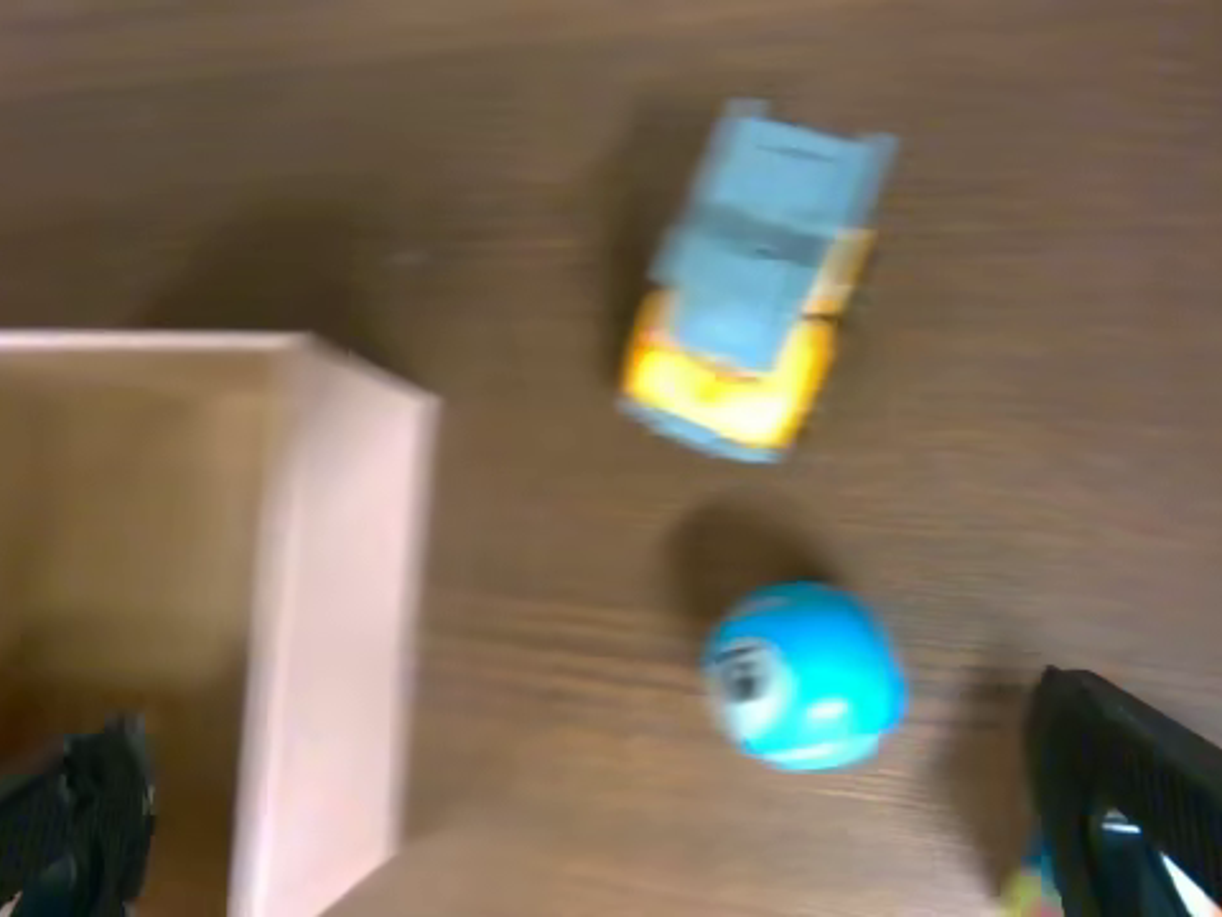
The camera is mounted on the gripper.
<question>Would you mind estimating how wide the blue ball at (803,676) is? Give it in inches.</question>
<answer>2.2 inches.</answer>
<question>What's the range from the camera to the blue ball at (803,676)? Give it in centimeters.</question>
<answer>24.4 centimeters.</answer>
